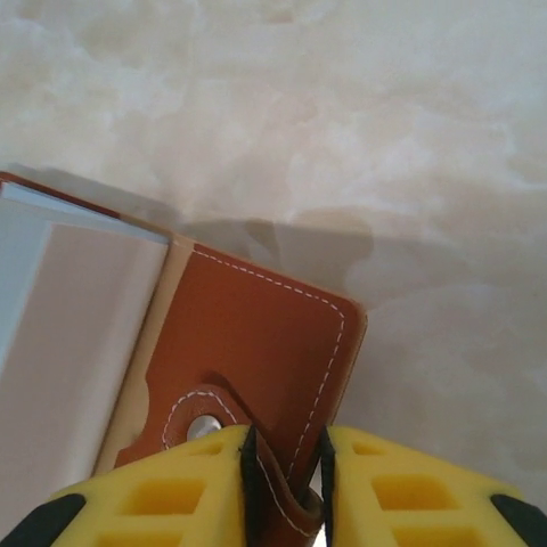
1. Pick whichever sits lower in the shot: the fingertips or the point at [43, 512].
the point at [43, 512]
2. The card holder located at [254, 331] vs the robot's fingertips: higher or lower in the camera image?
higher
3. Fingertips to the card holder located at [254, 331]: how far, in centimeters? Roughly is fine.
about 3 centimeters
